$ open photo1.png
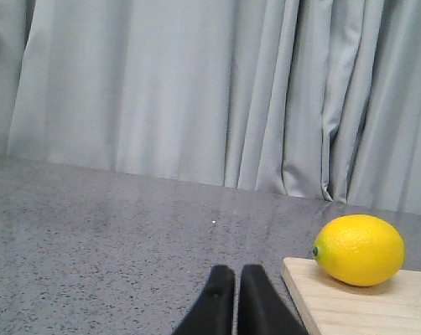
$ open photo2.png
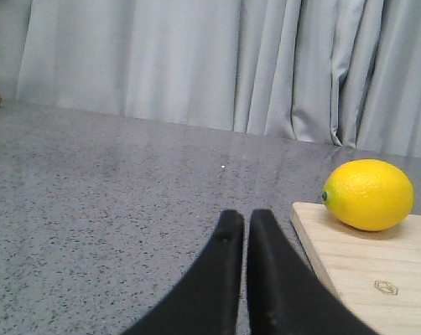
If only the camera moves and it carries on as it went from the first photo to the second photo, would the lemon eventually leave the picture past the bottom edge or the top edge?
the top edge
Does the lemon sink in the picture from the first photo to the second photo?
no
